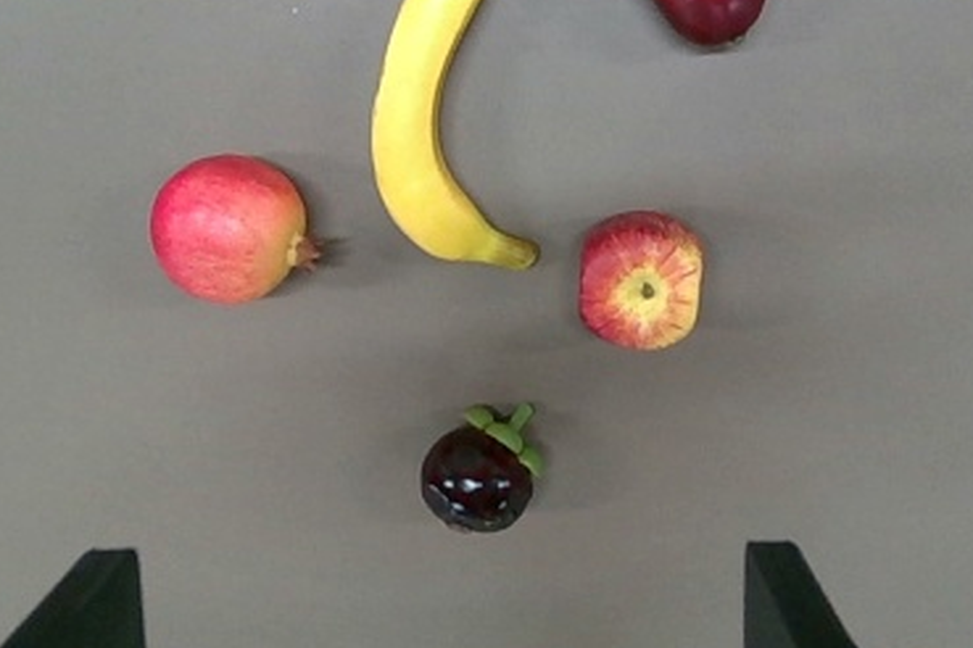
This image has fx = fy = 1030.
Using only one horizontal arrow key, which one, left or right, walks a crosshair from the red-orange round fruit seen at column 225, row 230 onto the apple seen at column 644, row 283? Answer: right
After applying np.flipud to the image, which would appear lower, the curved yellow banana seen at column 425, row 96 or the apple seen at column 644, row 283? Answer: the curved yellow banana
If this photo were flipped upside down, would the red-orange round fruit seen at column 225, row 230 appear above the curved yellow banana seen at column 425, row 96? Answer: yes
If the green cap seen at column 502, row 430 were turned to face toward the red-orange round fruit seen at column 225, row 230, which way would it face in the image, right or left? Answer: left
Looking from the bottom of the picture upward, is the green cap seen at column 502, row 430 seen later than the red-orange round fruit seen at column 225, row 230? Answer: no
